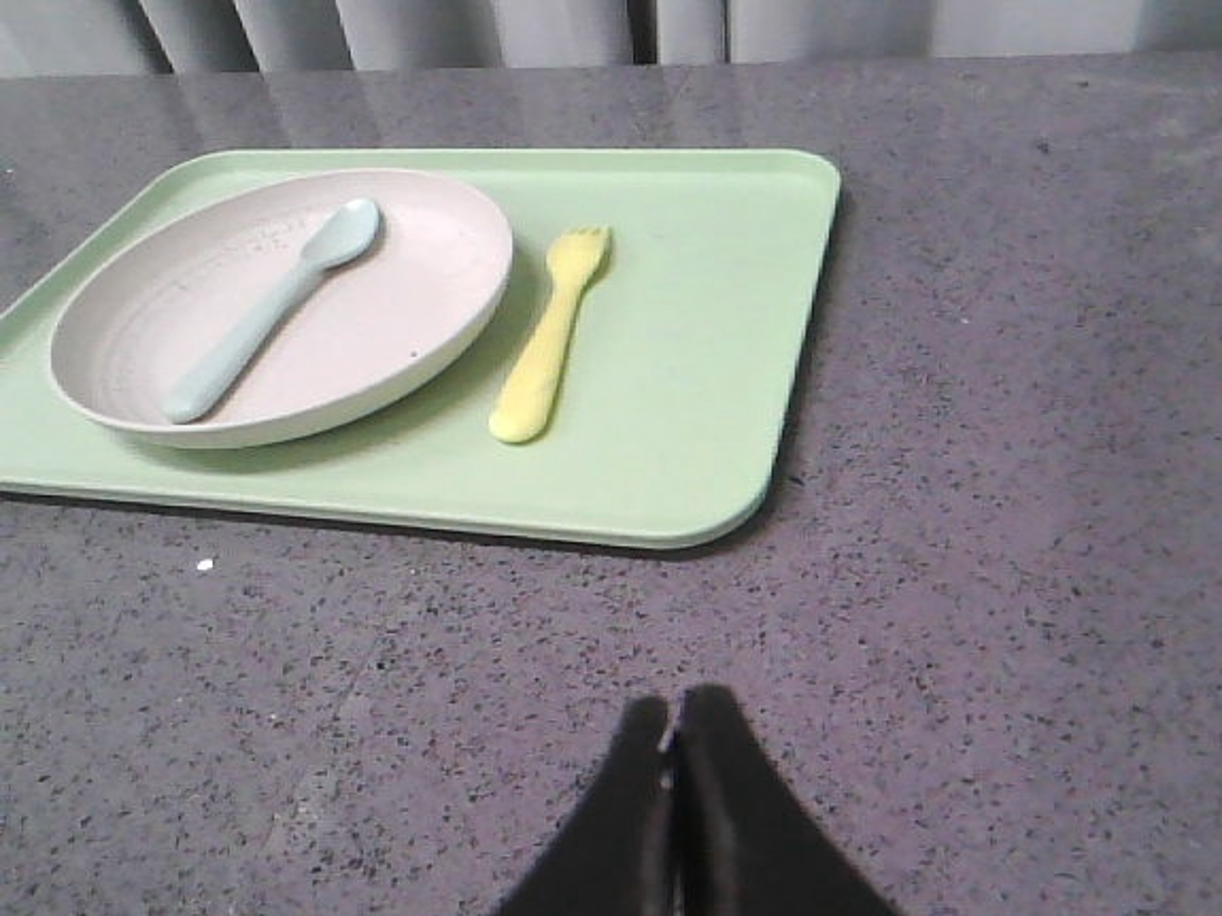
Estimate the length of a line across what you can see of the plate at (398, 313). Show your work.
True span ≈ 19.2 cm
Opposite edges: (57, 392), (510, 232)
Span in the image = √((510 − 57)² + (392 − 232)²) = 480 px
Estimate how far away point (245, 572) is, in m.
0.368
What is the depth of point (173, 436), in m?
0.389
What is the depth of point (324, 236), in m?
0.508
